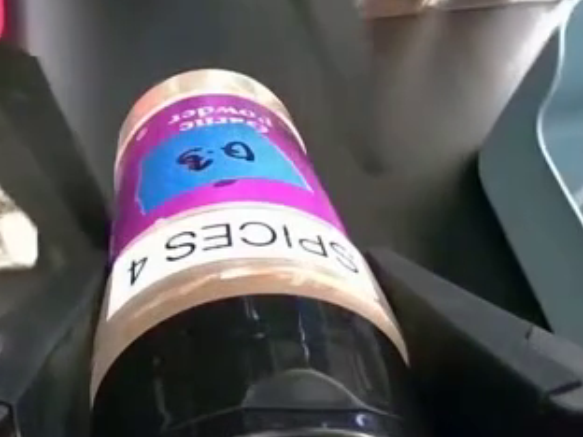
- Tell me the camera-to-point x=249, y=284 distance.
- Approx. 3.0 in.
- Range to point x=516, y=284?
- Approx. 15.1 in.
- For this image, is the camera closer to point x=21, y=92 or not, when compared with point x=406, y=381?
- No.
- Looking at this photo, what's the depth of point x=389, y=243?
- Approx. 14.8 in.
